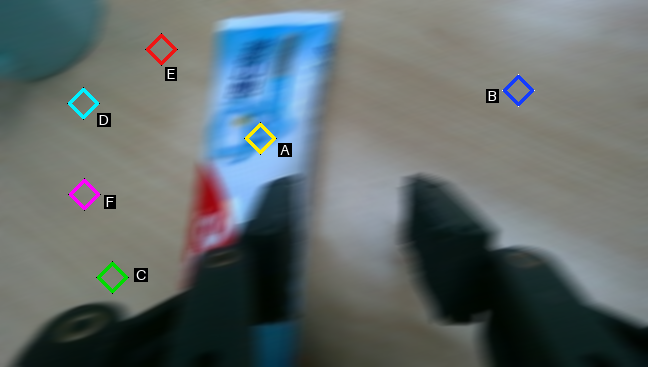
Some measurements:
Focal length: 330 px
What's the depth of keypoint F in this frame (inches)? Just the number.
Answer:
6
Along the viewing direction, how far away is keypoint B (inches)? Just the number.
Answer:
6
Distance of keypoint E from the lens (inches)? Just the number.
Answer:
7
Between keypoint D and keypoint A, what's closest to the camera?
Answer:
keypoint A
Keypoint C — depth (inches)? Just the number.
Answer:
6
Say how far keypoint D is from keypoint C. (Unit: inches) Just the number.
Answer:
4
